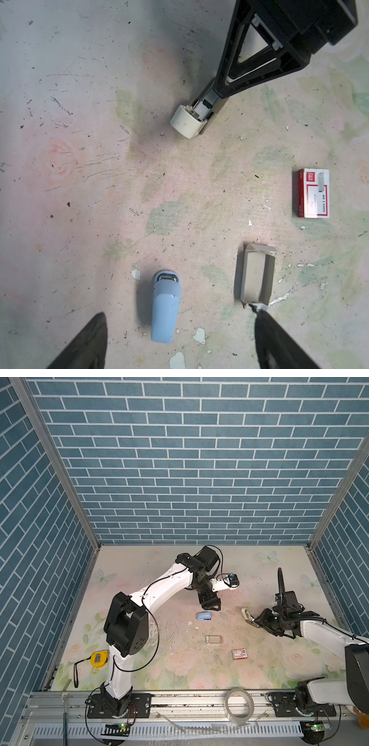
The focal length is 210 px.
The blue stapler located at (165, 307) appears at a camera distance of seven inches.
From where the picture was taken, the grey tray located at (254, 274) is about nine inches away.
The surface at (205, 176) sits nine inches from the camera.
